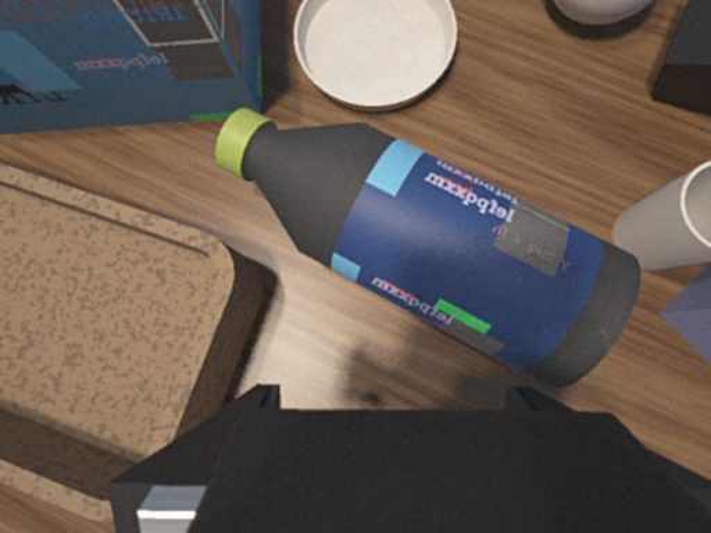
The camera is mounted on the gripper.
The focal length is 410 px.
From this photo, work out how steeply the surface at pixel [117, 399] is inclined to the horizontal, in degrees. 0
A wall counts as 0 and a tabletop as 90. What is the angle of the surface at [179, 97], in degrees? 0
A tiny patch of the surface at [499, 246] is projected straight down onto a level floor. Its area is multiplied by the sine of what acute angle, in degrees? 89
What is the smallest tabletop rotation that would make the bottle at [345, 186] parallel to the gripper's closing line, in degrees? 28
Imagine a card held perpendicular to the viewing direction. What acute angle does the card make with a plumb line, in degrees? 80
